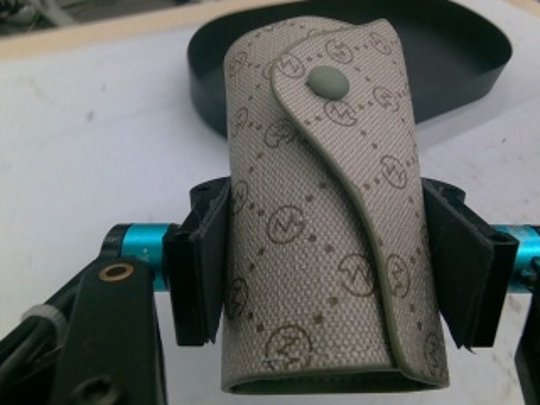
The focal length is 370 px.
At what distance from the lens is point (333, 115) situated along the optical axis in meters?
0.092

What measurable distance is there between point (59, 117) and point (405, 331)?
0.835 ft

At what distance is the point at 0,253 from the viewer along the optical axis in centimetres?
18.2

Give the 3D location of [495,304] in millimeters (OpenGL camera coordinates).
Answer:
(47, -21, -74)

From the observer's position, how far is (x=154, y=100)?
26.7cm

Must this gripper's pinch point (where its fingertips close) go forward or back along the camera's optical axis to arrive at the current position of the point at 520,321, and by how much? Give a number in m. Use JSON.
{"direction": "forward", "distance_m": 0.066}

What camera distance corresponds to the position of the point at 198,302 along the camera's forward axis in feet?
0.254

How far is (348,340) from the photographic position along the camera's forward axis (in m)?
0.072

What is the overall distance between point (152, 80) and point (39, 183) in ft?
0.378

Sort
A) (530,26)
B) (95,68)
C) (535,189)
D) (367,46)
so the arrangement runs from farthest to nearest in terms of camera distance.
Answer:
(530,26)
(95,68)
(535,189)
(367,46)

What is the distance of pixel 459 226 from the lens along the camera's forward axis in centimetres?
7.9

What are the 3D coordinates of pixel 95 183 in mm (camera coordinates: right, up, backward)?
(-100, 11, -215)

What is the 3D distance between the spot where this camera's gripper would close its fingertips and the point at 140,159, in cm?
15.4

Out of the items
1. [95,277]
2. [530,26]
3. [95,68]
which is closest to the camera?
[95,277]

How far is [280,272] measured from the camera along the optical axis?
81 millimetres

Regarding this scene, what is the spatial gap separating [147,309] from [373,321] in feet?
0.144

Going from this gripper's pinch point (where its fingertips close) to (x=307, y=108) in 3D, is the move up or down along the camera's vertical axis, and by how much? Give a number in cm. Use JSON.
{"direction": "up", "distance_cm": 3.1}

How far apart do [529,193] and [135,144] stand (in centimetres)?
26.4

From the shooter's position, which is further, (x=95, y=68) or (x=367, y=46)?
(x=95, y=68)

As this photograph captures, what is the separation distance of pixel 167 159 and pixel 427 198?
17.4cm

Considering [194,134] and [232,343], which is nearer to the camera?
[232,343]

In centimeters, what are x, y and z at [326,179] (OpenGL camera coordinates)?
(1.3, 0.5, -8.6)

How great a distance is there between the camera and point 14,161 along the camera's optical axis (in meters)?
0.221

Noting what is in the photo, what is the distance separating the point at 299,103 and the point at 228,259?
0.043m

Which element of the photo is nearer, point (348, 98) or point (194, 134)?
point (348, 98)

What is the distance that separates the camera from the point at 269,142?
0.310 feet

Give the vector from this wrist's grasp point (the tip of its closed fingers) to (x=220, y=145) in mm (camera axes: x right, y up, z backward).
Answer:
(-48, 45, -130)
